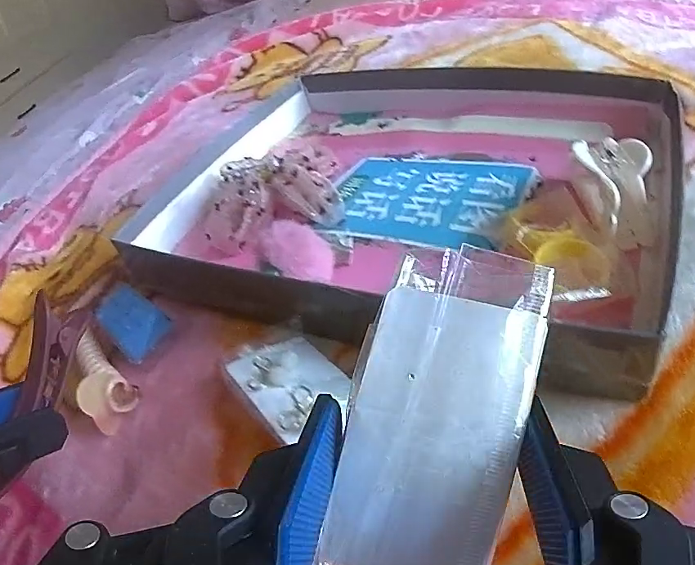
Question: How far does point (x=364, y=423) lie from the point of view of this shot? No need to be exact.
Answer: 4 inches

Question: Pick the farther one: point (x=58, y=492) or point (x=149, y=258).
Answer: point (x=149, y=258)

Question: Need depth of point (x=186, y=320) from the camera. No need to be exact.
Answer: 11 inches

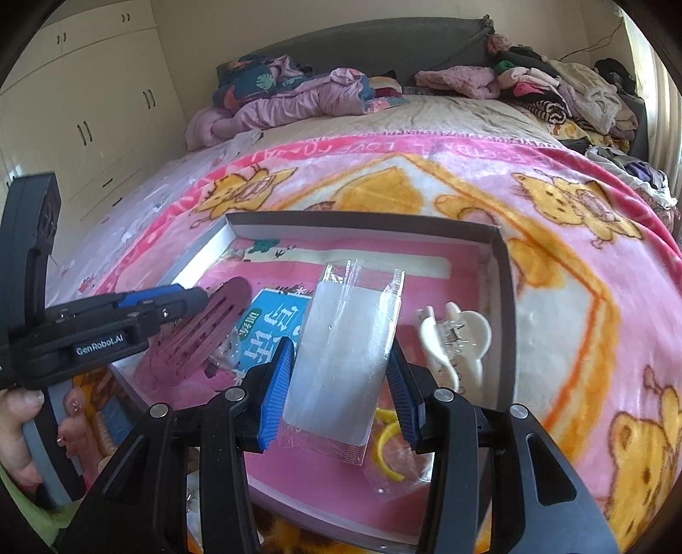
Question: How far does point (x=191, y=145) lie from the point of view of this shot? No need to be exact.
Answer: 51 inches

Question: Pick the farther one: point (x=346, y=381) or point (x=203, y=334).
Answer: point (x=203, y=334)

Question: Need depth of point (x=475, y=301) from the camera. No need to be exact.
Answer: 7 inches

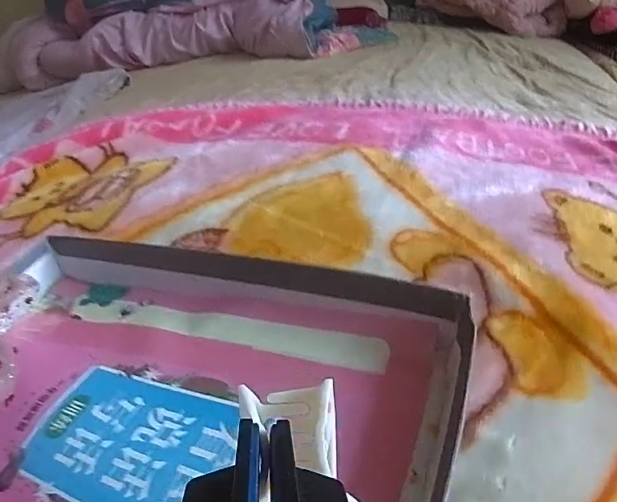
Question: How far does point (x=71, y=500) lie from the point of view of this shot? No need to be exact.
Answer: 7 inches

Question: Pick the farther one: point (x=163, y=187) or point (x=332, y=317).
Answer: point (x=163, y=187)

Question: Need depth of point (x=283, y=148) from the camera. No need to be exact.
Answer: 21 inches

